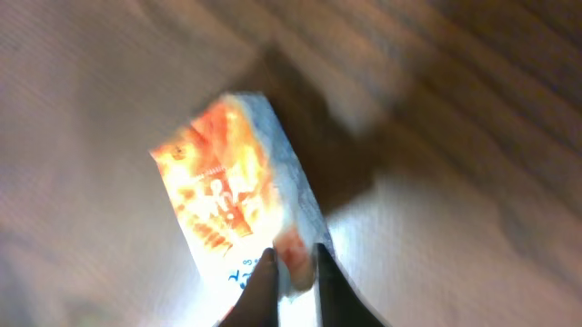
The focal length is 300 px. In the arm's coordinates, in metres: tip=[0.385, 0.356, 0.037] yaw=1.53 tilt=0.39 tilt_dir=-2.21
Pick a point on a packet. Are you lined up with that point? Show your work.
Packet: at (241, 194)
Going straight down, the gripper lands at: (287, 270)
Gap right in the picture ≈ -0.020 m
Gap up in the picture ≈ 0.021 m
Picture right, in the arm's axes = (cos(yaw), sin(yaw)) = (cos(1.53), sin(1.53)) = (0.041, 0.999)
Picture up, in the arm's axes = (-sin(yaw), cos(yaw)) = (-0.999, 0.041)
Move = gap right * picture right + gap up * picture up = -0.020 * (0.041, 0.999) + 0.021 * (-0.999, 0.041) = (-0.022, -0.019) m
New position = tip + move = (0.385, 0.356) + (-0.022, -0.019) = (0.363, 0.337) m
Distance to move = sqrt((-0.022)^2 + (-0.019)^2) = 0.029 m
Lined up (within 0.02 m)? 0.029 >= 0.02, so no
